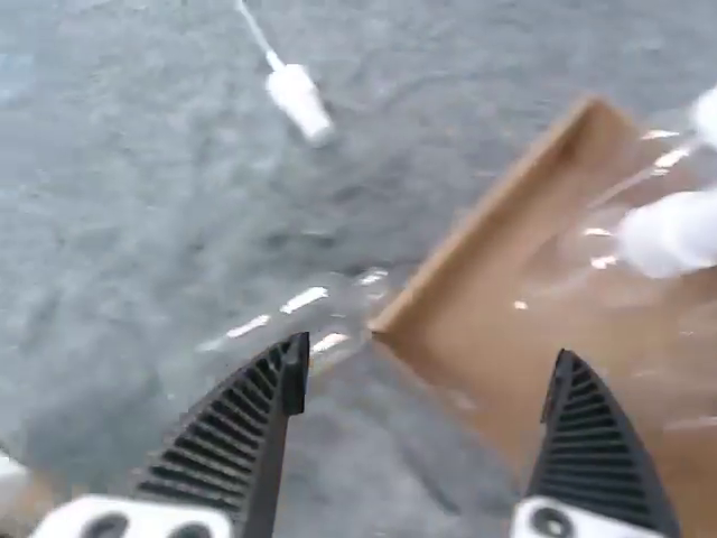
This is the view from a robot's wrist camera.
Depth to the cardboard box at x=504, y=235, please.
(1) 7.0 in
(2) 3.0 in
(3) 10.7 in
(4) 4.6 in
3
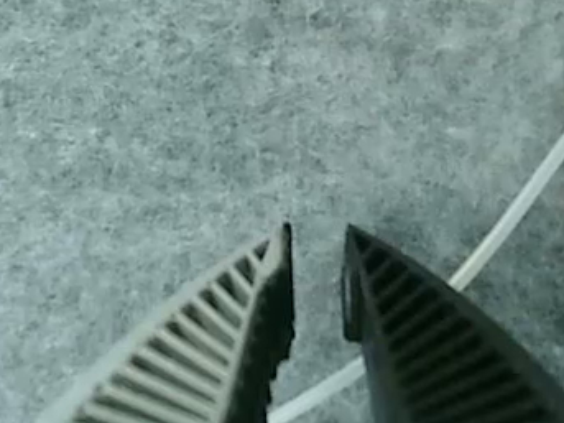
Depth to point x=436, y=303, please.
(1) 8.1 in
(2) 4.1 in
2
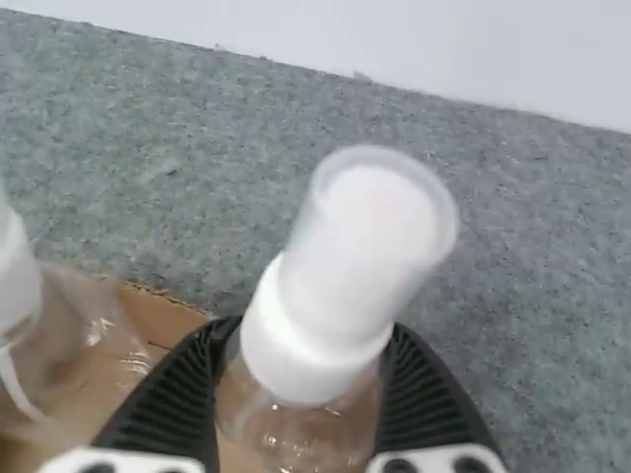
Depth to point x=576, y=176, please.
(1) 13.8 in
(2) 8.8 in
1
